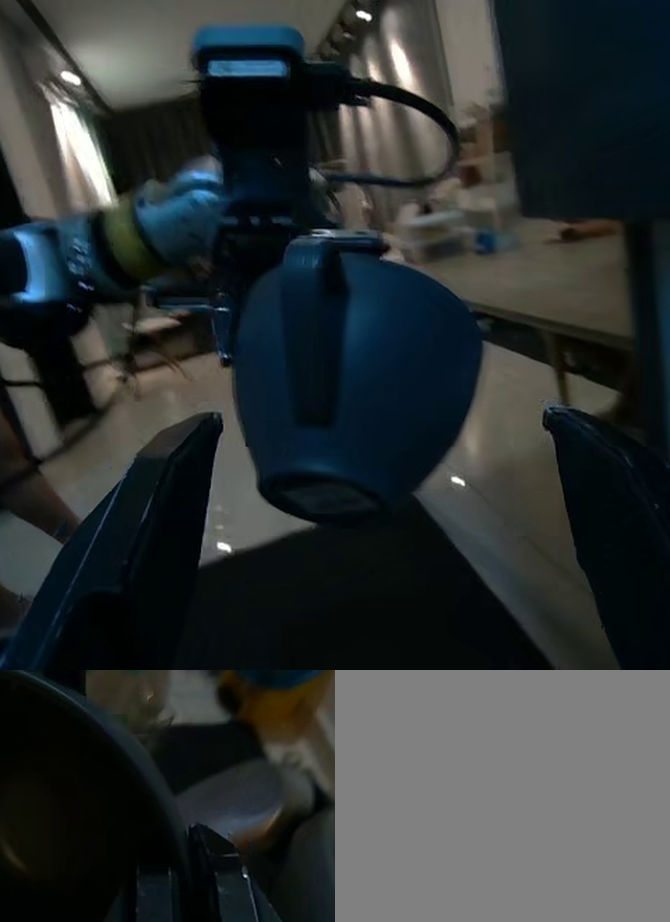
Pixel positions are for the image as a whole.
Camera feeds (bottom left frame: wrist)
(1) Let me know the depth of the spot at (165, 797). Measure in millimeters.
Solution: Looks like 96 millimeters.
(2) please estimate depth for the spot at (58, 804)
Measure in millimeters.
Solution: Somewhere near 147 millimeters.
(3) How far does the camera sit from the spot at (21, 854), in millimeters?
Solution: Around 151 millimeters.
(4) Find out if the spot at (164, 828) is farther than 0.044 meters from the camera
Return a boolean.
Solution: True
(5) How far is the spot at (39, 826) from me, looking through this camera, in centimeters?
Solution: The spot at (39, 826) sits about 14.9 centimeters away.
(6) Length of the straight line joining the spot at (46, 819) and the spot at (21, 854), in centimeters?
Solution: Straight line: 1.3 centimeters.
